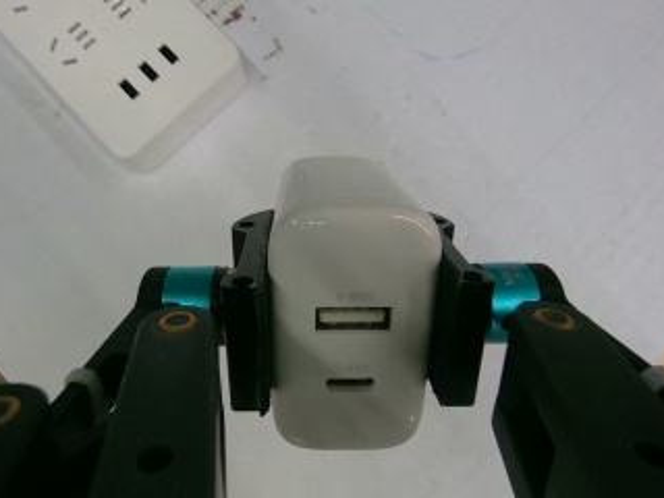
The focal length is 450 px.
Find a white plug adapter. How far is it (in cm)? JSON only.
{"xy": [353, 256], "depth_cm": 8.6}
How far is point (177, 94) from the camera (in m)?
0.236
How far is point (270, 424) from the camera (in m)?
0.243
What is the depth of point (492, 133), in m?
0.260
